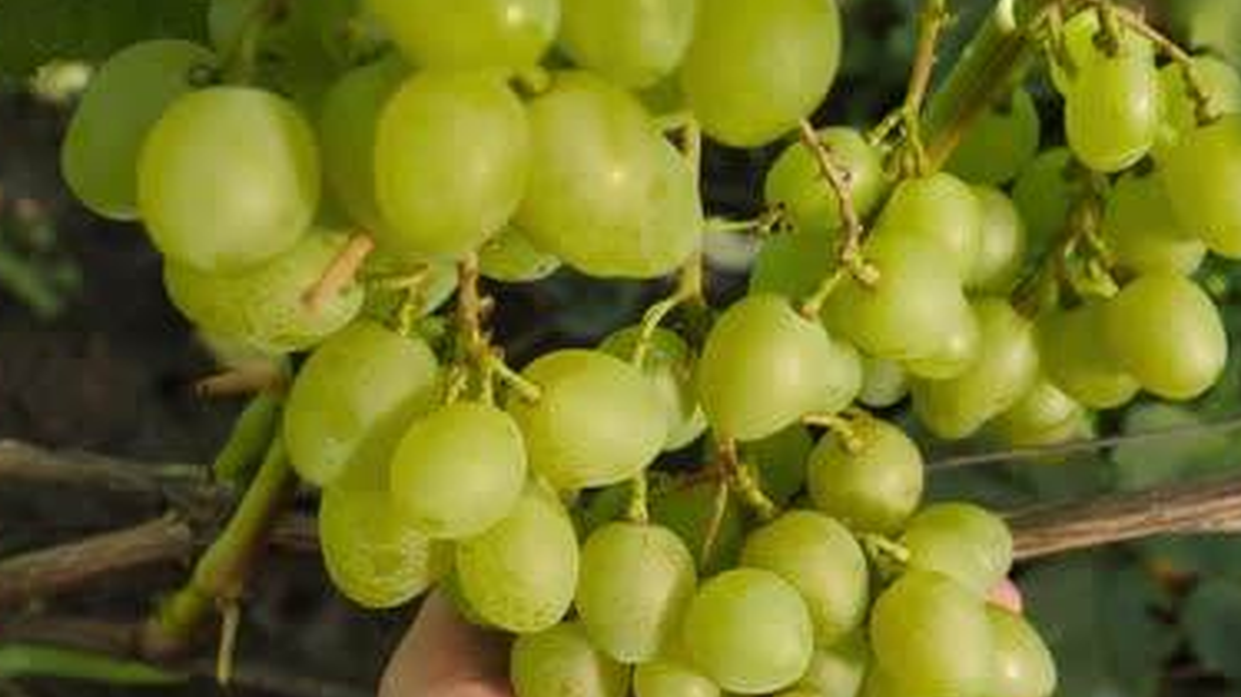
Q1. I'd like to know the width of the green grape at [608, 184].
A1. ~22 mm

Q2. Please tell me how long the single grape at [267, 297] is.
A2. ~24 mm

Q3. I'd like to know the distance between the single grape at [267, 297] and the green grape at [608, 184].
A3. ~46 mm

